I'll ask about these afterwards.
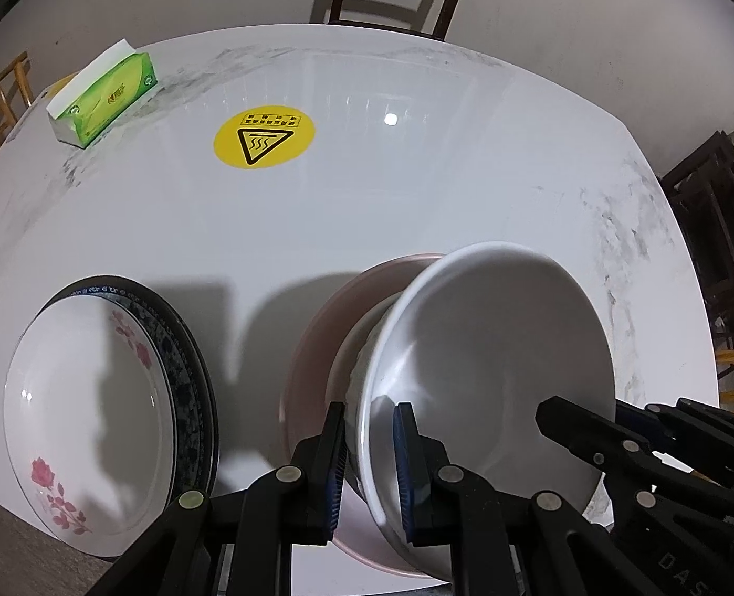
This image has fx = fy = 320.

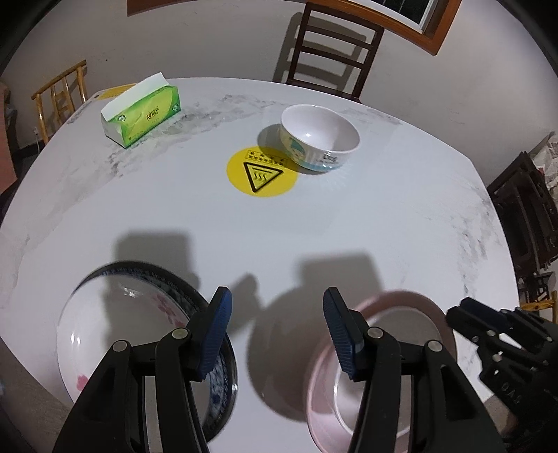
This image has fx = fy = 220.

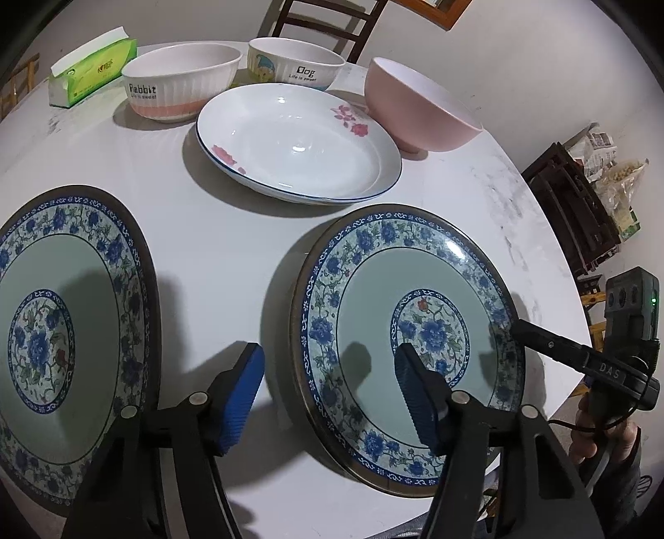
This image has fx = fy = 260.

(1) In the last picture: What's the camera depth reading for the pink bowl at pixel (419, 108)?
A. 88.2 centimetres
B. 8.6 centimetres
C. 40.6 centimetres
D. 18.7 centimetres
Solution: D. 18.7 centimetres
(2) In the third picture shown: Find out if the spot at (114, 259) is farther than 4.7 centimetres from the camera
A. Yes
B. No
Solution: A. Yes
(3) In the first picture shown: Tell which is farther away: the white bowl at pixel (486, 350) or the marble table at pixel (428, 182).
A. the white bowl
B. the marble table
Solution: B. the marble table
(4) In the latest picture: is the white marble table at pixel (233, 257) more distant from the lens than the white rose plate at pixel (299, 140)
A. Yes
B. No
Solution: B. No
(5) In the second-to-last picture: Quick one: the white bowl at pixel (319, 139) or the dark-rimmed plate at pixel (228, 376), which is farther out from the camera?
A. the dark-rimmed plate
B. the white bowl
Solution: B. the white bowl
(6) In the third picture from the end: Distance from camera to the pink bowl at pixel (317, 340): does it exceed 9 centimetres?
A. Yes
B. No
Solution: A. Yes
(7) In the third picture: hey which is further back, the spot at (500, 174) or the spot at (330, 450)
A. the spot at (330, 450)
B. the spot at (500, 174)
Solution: B. the spot at (500, 174)
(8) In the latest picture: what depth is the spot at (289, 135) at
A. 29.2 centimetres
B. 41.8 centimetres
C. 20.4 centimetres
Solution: C. 20.4 centimetres
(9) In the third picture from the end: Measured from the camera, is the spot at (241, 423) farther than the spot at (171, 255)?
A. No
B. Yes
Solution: A. No
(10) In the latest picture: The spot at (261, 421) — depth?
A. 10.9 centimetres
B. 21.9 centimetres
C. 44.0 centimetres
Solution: A. 10.9 centimetres
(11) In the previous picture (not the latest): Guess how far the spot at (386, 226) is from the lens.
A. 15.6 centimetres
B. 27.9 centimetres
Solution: B. 27.9 centimetres
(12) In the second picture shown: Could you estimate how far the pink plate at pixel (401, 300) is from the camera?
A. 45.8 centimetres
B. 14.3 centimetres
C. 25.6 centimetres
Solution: B. 14.3 centimetres
